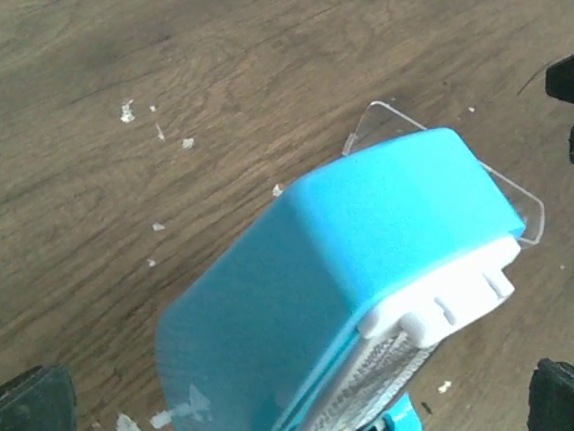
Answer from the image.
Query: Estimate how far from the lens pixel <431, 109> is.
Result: ~37.3 cm.
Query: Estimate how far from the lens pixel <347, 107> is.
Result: ~36.0 cm.
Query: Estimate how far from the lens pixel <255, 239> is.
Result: ~9.8 cm.
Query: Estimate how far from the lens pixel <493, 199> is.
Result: ~8.5 cm.
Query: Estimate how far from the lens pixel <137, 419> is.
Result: ~23.8 cm.
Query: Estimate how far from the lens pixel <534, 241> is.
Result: ~32.3 cm.
